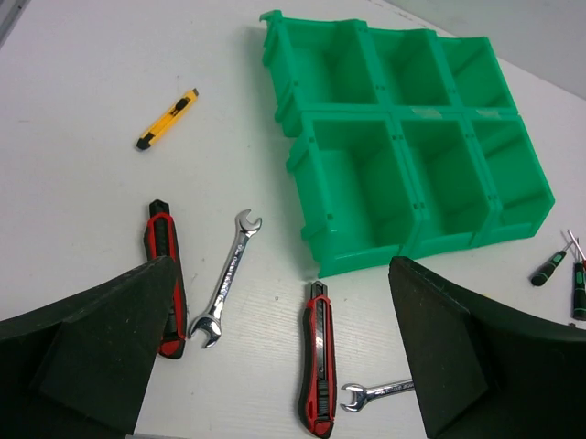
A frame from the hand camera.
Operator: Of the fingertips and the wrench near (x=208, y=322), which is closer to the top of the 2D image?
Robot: the fingertips
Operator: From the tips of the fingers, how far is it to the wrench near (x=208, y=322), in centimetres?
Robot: 24.6
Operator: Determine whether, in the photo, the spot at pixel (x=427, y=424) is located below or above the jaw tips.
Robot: below
